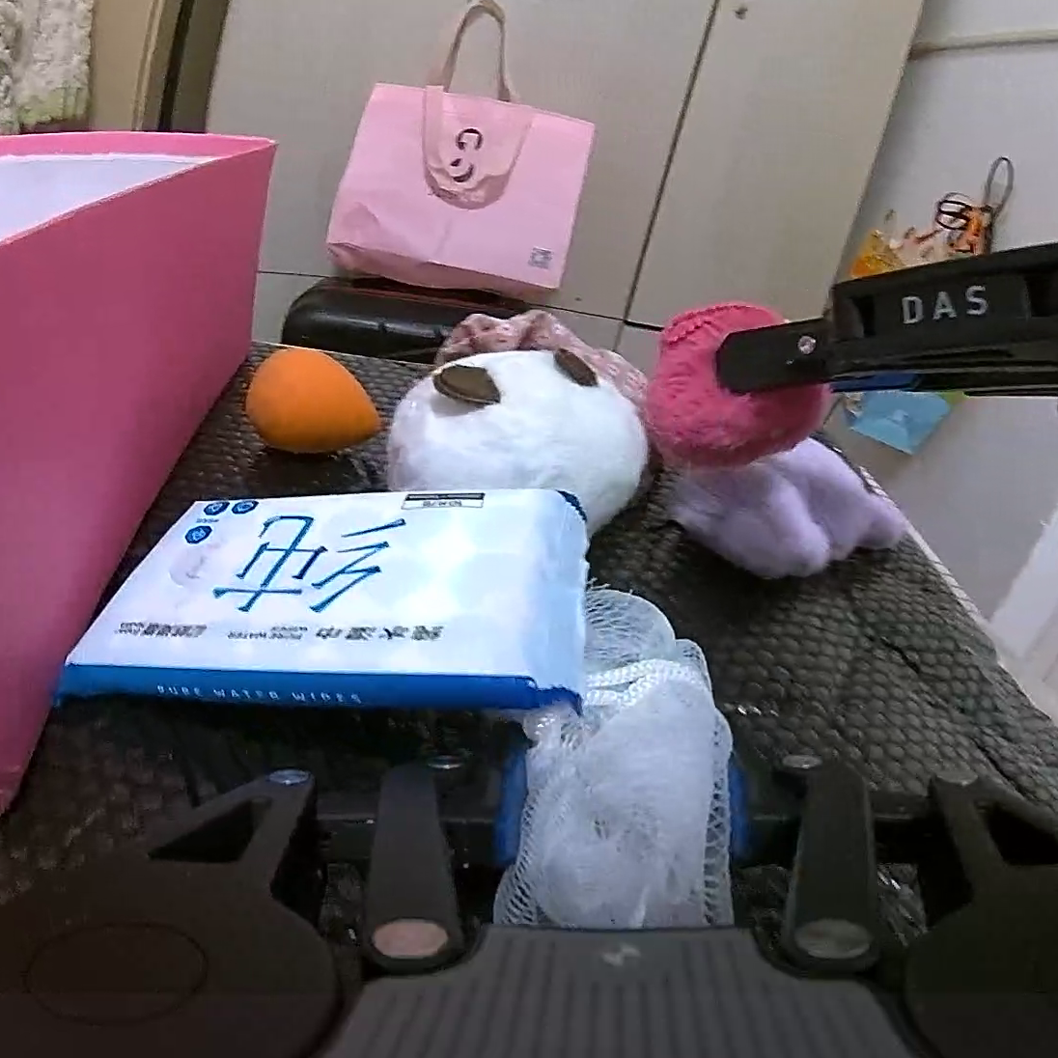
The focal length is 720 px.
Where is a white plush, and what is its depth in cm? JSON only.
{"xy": [550, 430], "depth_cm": 20.8}
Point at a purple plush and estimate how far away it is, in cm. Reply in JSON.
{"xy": [787, 513], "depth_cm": 25.2}
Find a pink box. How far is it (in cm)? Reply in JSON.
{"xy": [46, 303], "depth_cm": 10.6}
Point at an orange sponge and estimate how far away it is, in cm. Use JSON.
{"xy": [304, 403], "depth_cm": 24.0}
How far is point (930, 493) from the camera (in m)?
0.883
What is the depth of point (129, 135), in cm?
24.1
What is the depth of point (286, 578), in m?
0.152
